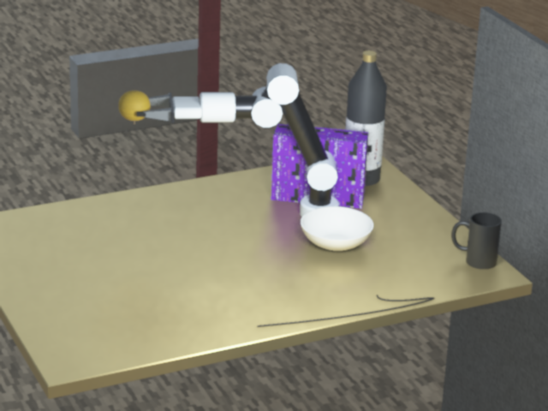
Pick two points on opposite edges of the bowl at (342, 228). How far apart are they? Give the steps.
True size: about 14.9 cm
Opposite edges: (302, 228), (372, 228)
Apparent size = 372 - 302 = 70 px
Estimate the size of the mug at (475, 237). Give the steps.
True size: about 11.4 cm
Opposite edges: (472, 266), (478, 212)
Apparent size = sqrt((478 - 472)^2 + (266 - 212)^2) = 54 px
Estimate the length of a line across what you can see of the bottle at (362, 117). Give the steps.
True size: about 8.5 cm
Opposite edges: (346, 116), (383, 119)
Apparent size = sqrt((383 - 346)^2 + (119 - 116)^2) = 37 px
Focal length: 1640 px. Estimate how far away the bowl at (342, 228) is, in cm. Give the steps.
Depth = focal length * true size / apparent size = 1640 * 14.9 / 70 = 349.1 cm
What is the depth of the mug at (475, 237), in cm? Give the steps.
Depth = focal length * true size / apparent size = 1640 * 11.4 / 54 = 346.2 cm
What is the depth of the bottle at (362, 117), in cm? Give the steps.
Depth = focal length * true size / apparent size = 1640 * 8.5 / 37 = 376.8 cm
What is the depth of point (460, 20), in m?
7.186
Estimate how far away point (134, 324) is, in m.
3.196
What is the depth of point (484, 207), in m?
4.072
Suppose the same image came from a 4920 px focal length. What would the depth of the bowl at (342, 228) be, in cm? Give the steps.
Depth = focal length * true size / apparent size = 4920 * 14.9 / 70 = 1047.3 cm
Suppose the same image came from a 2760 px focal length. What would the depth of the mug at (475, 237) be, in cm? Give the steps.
Depth = focal length * true size / apparent size = 2760 * 11.4 / 54 = 582.7 cm
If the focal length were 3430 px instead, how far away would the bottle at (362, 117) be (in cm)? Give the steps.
Depth = focal length * true size / apparent size = 3430 * 8.5 / 37 = 788.0 cm
